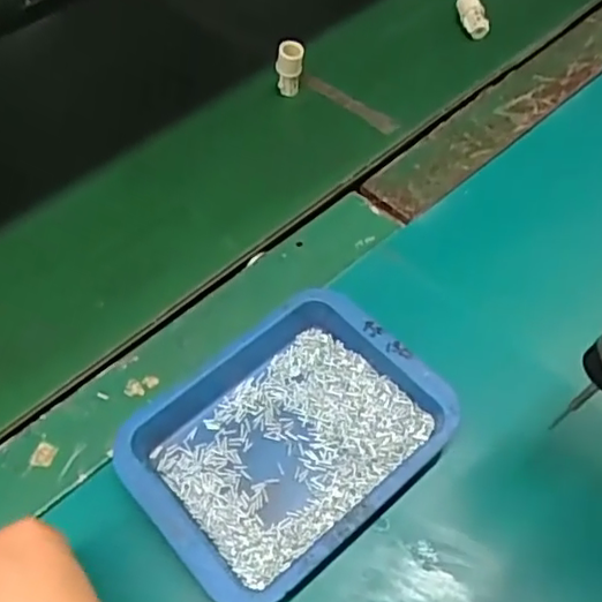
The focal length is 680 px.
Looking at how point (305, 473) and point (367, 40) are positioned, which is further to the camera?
point (367, 40)

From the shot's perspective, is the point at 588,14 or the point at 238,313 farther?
the point at 588,14

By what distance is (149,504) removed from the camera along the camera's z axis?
0.34 m

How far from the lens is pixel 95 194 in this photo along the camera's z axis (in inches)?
18.17

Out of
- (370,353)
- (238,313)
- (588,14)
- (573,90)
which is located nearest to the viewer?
(370,353)

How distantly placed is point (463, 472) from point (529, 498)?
0.120ft

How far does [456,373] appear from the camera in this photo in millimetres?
408

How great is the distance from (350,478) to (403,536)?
0.04 m

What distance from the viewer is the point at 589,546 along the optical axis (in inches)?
13.85

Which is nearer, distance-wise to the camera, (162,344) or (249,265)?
(162,344)

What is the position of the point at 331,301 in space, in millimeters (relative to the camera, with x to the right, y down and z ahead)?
(18, 0, 396)

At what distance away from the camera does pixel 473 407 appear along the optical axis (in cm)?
39.5

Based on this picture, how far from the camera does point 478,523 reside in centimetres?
35.6

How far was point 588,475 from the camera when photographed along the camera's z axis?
36.8cm

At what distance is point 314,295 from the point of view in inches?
15.64

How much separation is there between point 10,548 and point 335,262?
10.52 inches

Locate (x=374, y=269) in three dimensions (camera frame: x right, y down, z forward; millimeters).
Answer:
(47, -20, 439)

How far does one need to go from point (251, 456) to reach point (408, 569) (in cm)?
9.8

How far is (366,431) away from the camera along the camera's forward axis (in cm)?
36.6

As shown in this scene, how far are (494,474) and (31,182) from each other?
0.59 meters

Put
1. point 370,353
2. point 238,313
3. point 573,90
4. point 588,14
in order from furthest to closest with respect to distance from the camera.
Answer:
point 588,14 > point 573,90 > point 238,313 > point 370,353

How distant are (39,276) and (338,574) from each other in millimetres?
254

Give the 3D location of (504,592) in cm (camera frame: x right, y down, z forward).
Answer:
(10.0, 14.3, 33.5)
